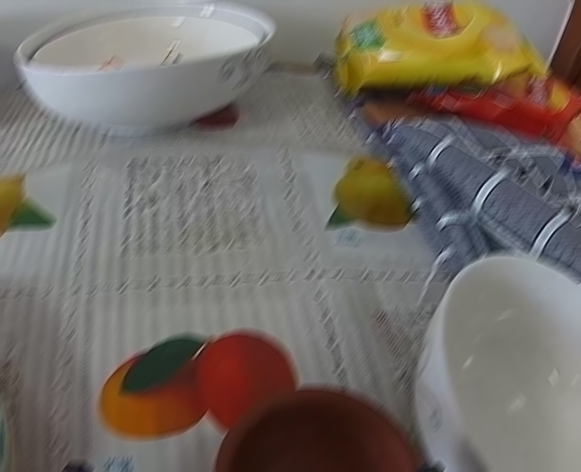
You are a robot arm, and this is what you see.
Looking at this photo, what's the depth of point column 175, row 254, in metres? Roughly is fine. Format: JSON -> {"result_m": 0.22}
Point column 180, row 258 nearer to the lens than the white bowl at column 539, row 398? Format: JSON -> {"result": false}
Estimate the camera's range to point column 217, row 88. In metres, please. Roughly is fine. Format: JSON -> {"result_m": 0.28}
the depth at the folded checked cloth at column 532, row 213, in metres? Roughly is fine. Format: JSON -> {"result_m": 0.20}
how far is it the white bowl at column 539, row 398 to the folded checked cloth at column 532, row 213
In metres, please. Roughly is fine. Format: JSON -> {"result_m": 0.09}
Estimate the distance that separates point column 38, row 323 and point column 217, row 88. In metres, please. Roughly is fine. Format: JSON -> {"result_m": 0.18}
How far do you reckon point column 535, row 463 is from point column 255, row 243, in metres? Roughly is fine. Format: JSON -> {"result_m": 0.18}
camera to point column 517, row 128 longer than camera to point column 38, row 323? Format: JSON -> {"result": true}
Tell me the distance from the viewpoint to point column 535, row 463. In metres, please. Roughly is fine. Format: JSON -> {"result_m": 0.16}
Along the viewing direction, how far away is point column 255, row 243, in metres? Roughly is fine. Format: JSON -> {"result_m": 0.24}
